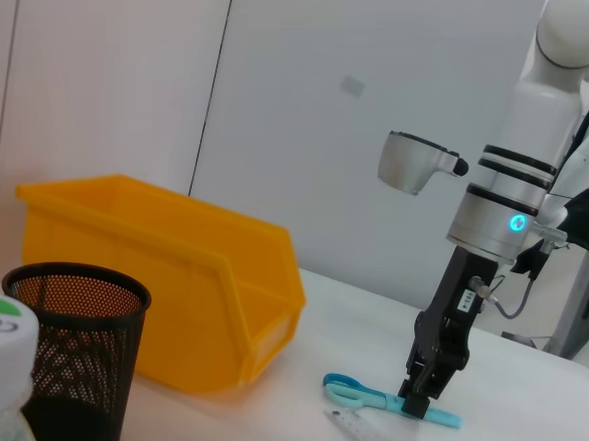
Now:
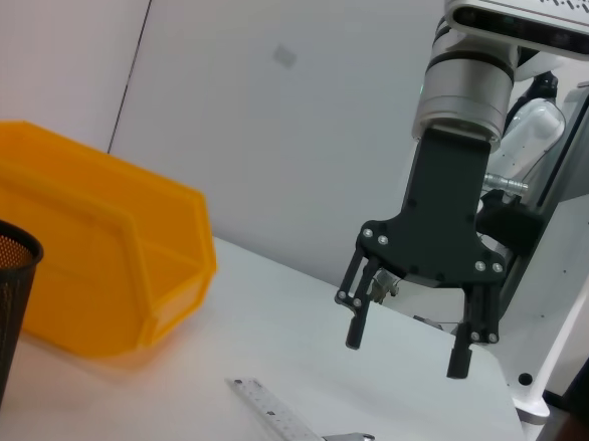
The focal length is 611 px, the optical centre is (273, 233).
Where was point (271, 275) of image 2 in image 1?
[357, 303]
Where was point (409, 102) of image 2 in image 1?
[485, 121]
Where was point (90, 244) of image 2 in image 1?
[189, 287]
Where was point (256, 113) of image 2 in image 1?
[330, 144]
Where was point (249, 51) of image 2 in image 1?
[319, 86]
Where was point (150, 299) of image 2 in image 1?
[247, 336]
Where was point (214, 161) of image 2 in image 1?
[292, 194]
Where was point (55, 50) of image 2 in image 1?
[141, 105]
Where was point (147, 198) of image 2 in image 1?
[235, 238]
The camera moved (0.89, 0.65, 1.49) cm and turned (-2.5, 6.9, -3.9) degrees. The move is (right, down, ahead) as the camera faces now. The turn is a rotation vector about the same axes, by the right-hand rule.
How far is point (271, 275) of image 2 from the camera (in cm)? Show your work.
Match in image 1: (357, 303)
Lens distortion: small
Corrected for the turn = (357, 303) rotated by (2.5, -6.9, 3.9) degrees = (279, 279)
Parallax in x = 279 - 271 = 8 px, too small to triangulate
Depth ~ 79.7 cm
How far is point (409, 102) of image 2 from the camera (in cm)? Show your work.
Match in image 1: (485, 121)
Lens distortion: small
Corrected for the turn = (485, 121) rotated by (2.5, -6.9, 3.9) degrees = (415, 109)
Parallax in y = 109 - 102 = 7 px, too small to triangulate
Depth ~ 80.2 cm
